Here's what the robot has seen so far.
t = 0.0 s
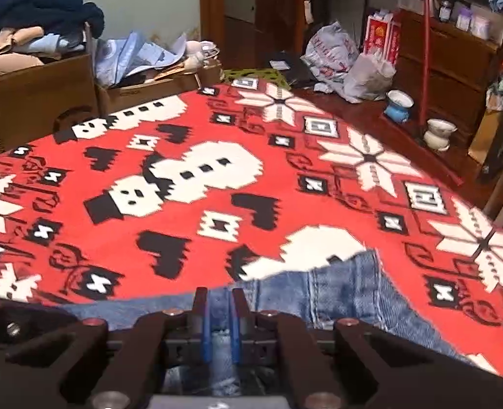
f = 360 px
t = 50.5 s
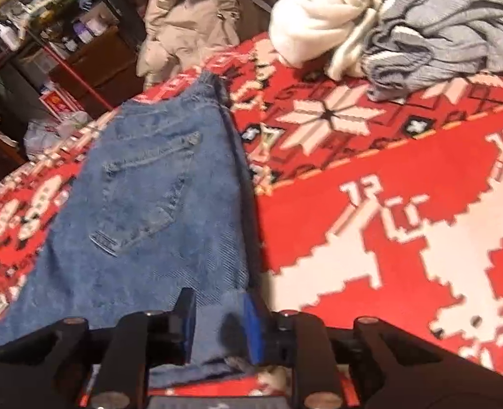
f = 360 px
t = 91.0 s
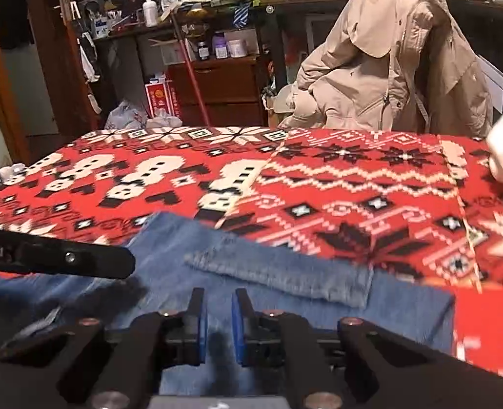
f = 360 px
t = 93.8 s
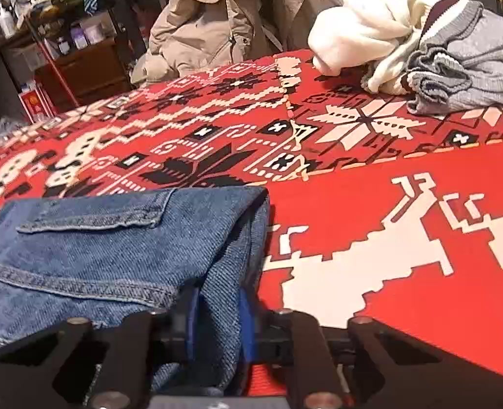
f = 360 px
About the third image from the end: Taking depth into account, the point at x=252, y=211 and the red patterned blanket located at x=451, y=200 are one hundred forty-four millimetres apart.
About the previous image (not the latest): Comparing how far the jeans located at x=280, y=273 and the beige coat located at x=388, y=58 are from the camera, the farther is the beige coat.
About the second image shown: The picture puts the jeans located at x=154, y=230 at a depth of three hundred two millimetres.
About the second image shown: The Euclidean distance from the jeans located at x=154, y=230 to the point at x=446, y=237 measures two hundred twenty-seven millimetres.
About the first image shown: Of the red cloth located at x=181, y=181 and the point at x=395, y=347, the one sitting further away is the red cloth located at x=181, y=181.
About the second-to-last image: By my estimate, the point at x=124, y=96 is two thousand four hundred two millimetres from the camera.
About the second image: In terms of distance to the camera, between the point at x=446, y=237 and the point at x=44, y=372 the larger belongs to the point at x=446, y=237.
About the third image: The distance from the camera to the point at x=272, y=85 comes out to one thousand six hundred ninety-six millimetres.
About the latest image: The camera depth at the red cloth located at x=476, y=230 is one hundred seventy-seven millimetres.
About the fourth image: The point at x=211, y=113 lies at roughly three hundred eighty-seven millimetres from the camera.
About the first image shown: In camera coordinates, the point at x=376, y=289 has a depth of one hundred ninety-three millimetres.
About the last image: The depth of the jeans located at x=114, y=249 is one hundred ninety-two millimetres.
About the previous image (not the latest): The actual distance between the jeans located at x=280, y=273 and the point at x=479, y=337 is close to one hundred forty millimetres.
